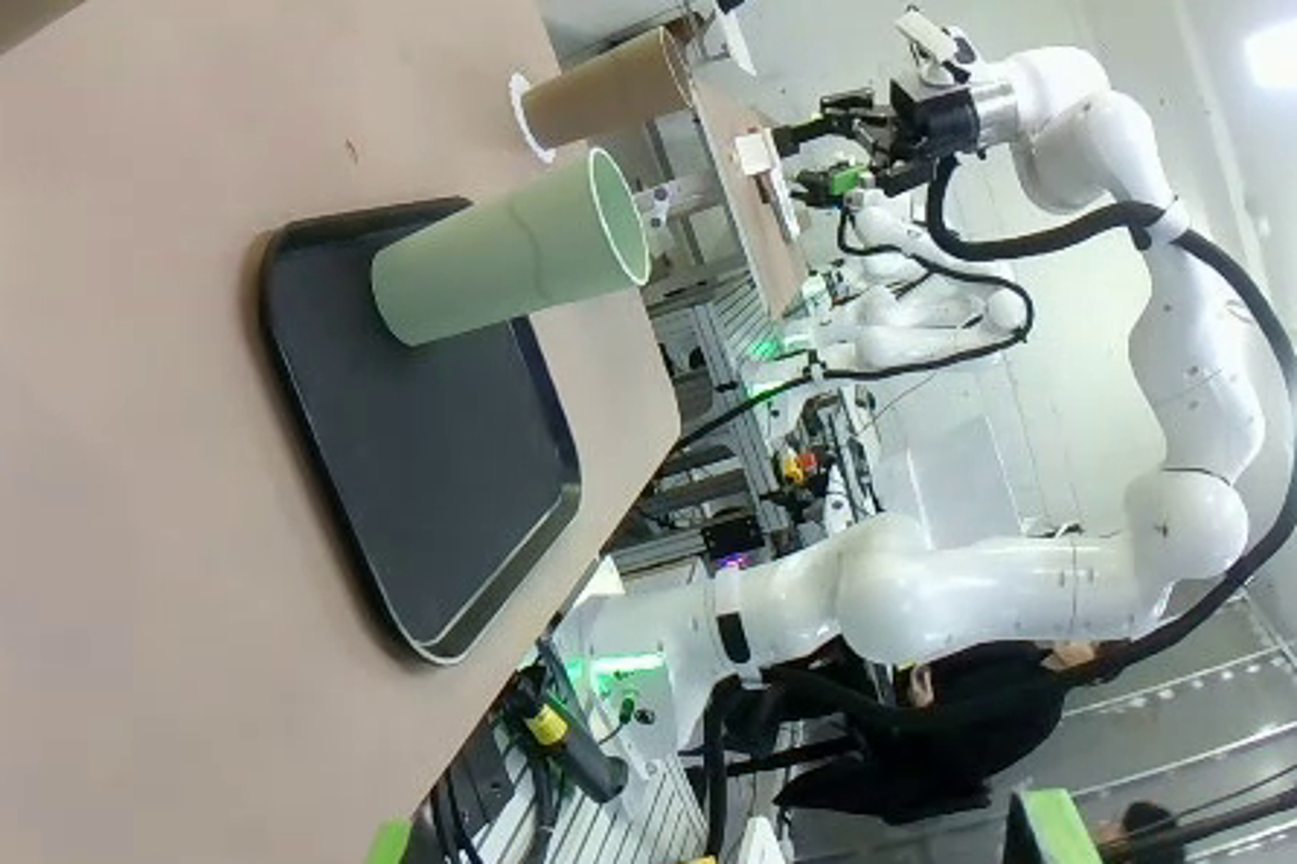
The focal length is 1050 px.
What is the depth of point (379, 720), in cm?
51.8
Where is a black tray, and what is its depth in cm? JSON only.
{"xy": [443, 449], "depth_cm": 66.8}
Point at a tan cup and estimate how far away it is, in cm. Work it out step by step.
Pixel: (638, 85)
Endpoints: (593, 60), (618, 129)
Size in the image = √((618 - 593)² + (129 - 60)²) = 73 px
Physical size ≈ 7.2 cm
Distance from the camera = focal length × physical size / size in the image = 1050 × 7.2 / 73 = 103.6 cm
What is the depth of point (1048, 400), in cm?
490.5
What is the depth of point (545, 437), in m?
0.831
